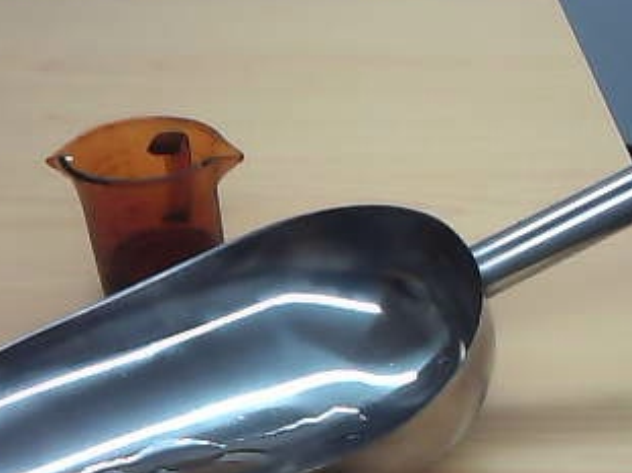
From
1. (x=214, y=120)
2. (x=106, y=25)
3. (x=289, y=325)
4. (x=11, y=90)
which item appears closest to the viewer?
(x=289, y=325)

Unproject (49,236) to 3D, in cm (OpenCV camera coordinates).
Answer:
(-11.9, 0.0, 43.7)

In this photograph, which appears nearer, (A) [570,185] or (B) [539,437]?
(B) [539,437]

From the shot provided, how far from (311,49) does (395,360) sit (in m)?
0.368

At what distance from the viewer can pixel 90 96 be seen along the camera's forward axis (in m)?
0.574

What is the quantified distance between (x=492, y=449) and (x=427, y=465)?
39 millimetres

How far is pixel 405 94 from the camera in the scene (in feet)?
1.827

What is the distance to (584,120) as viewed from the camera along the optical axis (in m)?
0.514

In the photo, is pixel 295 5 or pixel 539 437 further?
pixel 295 5

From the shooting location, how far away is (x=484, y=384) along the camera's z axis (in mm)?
275

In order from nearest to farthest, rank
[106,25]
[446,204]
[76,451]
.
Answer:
[76,451] < [446,204] < [106,25]

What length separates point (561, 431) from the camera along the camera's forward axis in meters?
0.306

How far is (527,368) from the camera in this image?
1.100ft

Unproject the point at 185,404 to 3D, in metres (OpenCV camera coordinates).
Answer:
(-0.040, 0.053, 0.296)

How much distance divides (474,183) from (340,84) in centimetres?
15.1

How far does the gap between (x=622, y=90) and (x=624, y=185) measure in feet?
5.593

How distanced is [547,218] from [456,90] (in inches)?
10.63

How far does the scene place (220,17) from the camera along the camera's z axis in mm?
692

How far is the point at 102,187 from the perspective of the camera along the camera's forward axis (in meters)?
0.348

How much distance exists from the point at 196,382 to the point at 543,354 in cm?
13.0

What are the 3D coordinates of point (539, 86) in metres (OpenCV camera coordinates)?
(0.137, -0.093, 0.560)

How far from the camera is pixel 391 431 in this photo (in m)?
0.253

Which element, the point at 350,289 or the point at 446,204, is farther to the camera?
the point at 446,204
